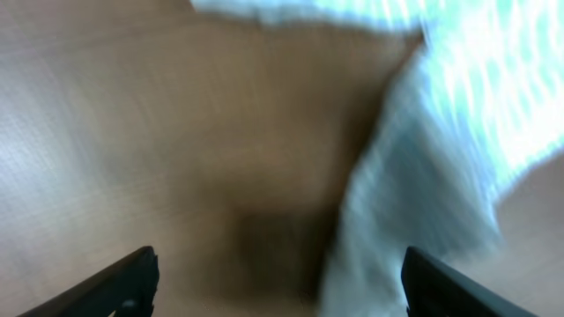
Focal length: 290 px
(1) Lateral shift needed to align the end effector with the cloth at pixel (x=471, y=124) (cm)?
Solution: Right: 12.6 cm.
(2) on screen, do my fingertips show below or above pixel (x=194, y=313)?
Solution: Above.
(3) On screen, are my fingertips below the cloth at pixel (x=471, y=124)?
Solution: Yes.
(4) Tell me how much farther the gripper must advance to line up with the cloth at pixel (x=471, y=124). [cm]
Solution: 10.9 cm.
